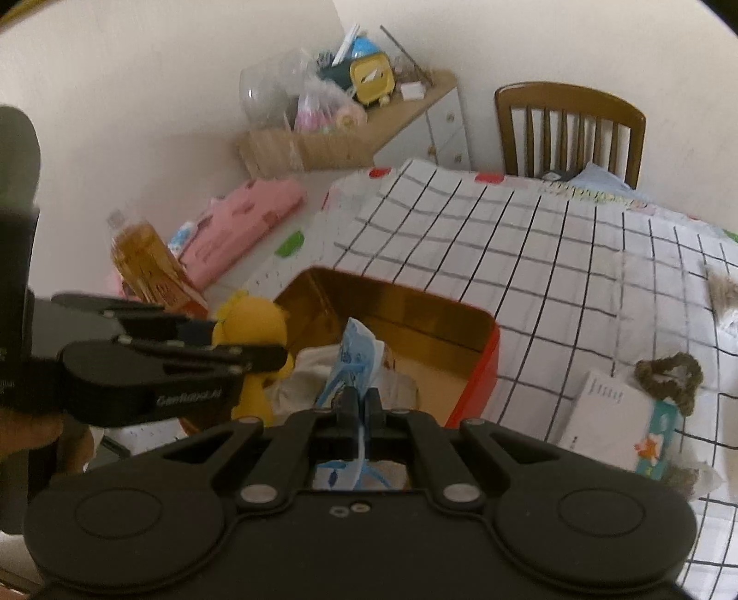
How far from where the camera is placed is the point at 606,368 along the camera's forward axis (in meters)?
0.220

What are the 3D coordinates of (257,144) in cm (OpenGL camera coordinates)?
(-22.4, 36.1, -63.9)

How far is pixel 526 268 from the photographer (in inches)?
12.29

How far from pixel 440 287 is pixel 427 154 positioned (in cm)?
57.1

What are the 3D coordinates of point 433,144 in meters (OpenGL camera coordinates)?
(0.178, 0.430, -0.780)

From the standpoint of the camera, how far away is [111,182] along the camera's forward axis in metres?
0.488

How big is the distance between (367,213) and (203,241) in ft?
1.016

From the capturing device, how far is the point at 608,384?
19.3 cm

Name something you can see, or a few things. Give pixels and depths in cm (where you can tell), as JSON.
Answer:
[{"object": "brown scrunchie", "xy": [669, 374]}, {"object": "box", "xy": [489, 360], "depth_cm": 20.4}, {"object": "small white carton", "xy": [609, 416], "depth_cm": 17.8}]

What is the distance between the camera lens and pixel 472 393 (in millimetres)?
188

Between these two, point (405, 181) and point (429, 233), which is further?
point (405, 181)

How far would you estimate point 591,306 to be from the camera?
0.261 m

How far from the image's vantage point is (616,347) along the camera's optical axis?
0.227 metres

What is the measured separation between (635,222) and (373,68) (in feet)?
2.432

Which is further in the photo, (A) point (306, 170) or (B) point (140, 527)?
(A) point (306, 170)

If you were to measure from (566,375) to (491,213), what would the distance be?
0.226m

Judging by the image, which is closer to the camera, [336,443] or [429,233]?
[336,443]

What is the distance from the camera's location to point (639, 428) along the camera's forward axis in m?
0.163
